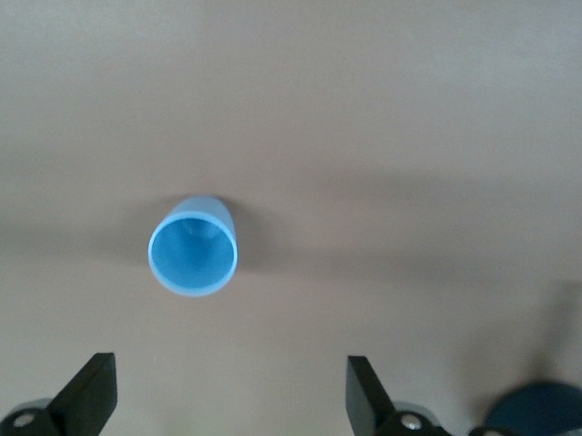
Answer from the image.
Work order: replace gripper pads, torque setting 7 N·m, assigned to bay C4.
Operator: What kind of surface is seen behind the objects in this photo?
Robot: It is a plain, pale greyish-beige surface with soft shadows on it.
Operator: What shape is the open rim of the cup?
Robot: The rim of the cup is round.
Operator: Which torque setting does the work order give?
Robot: The work order gives a torque setting of 7 N·m.
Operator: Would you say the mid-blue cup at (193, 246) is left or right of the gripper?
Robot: left
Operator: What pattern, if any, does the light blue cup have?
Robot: None, it's plain
